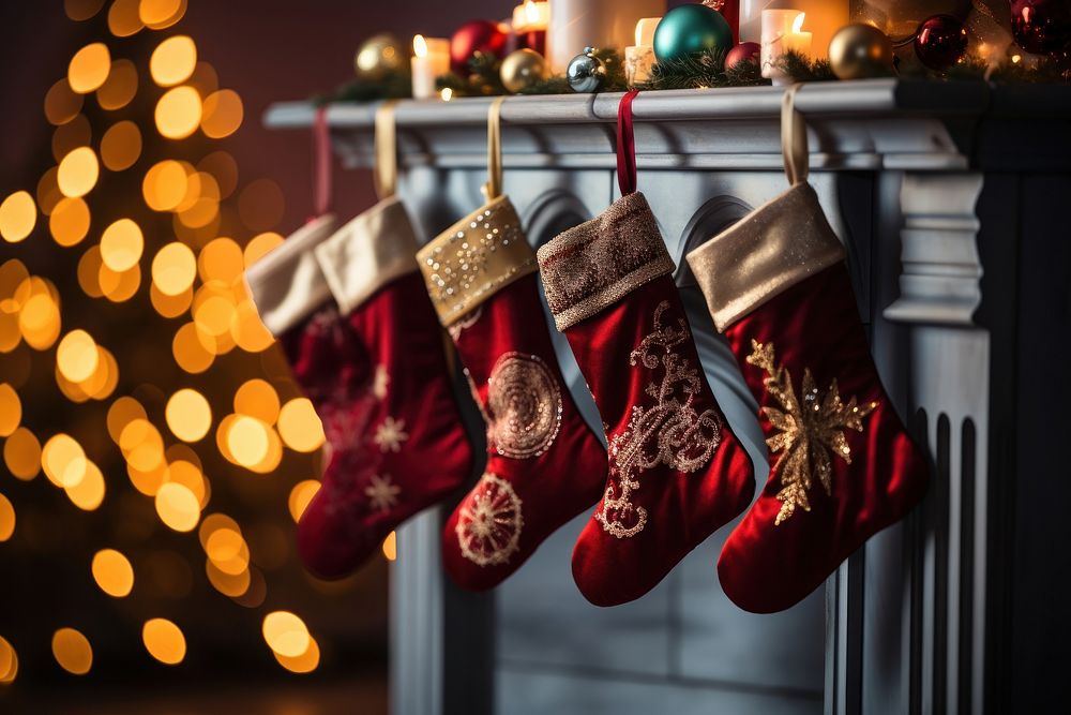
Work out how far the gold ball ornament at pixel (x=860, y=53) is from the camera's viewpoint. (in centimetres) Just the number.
188.9
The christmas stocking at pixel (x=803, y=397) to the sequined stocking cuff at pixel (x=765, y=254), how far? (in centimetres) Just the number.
15.3
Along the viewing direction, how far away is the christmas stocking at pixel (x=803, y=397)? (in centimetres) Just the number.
198.5
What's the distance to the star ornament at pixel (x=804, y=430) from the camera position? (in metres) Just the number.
1.986
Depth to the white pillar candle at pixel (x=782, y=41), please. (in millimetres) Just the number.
1970
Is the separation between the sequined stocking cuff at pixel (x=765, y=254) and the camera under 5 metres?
yep
